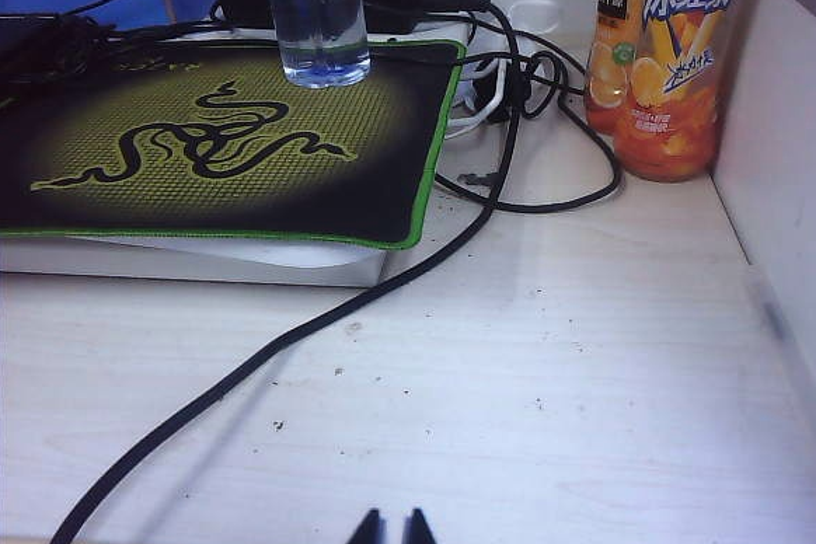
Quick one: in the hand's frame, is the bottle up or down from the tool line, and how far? Should be 0.009 metres up.
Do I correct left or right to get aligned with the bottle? I'd say left.
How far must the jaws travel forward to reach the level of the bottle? 0.338 metres ahead.
